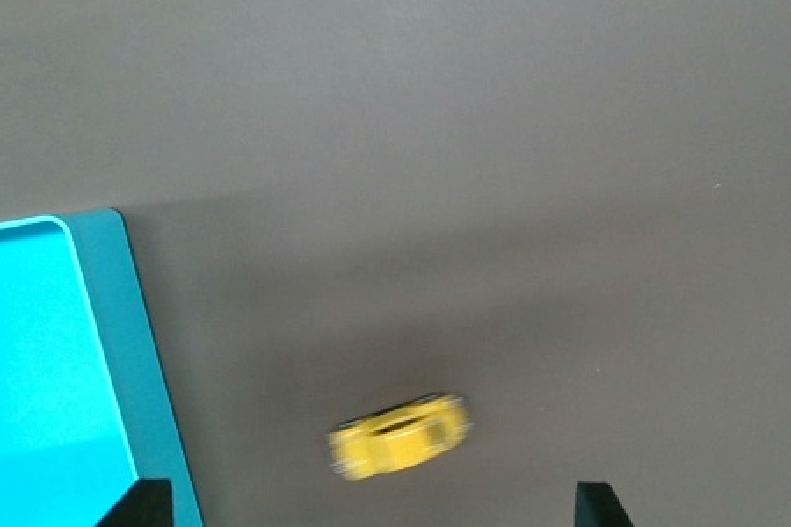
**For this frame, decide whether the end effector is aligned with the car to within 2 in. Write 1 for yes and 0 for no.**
0

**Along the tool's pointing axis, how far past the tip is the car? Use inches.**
14 in

